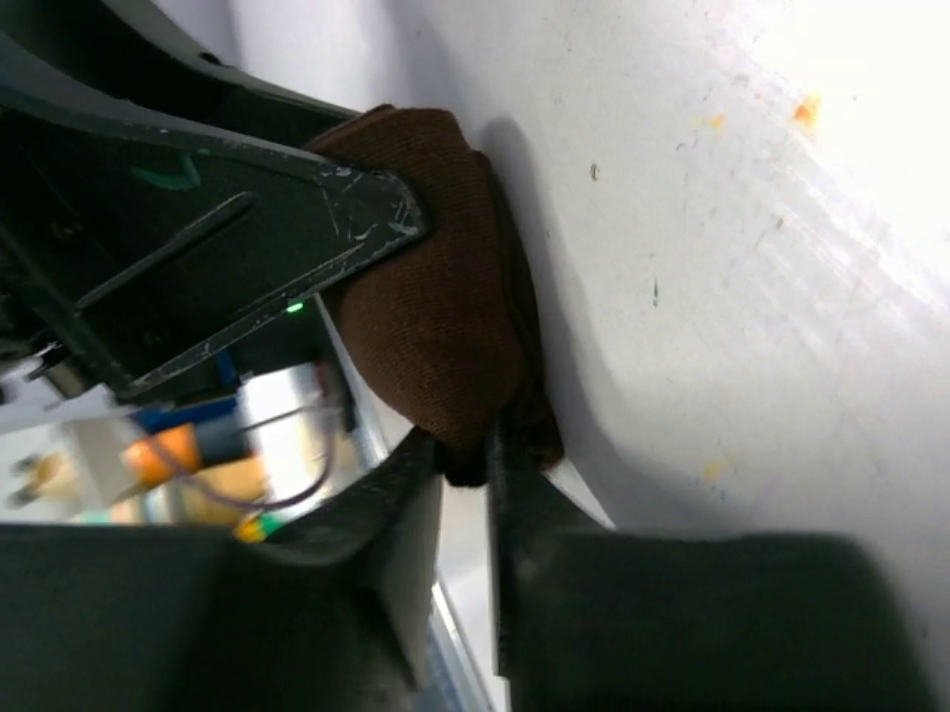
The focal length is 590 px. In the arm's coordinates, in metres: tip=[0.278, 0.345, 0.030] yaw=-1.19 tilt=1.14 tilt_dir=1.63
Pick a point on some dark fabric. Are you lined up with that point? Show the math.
Dark fabric: pixel (437, 322)
Spot straight below the gripper: (532, 404)
Error right in the image ≈ 0.001 m
Error up in the image ≈ 0.033 m
Image right, in the arm's axes = (cos(yaw), sin(yaw)) = (cos(-1.19), sin(-1.19)) = (0.372, -0.928)
Image up, in the arm's axes = (-sin(yaw), cos(yaw)) = (0.928, 0.372)
Move = error right · image right + error up · image up = 0.001 · (0.372, -0.928) + 0.033 · (0.928, 0.372) = (0.031, 0.011) m
New position = tip + move = (0.278, 0.345) + (0.031, 0.011) = (0.309, 0.356) m
Distance to move = √(0.031² + 0.011²) = 0.033 m
Lined up (within 0.02 m)? 0.033 ≥ 0.02, so no
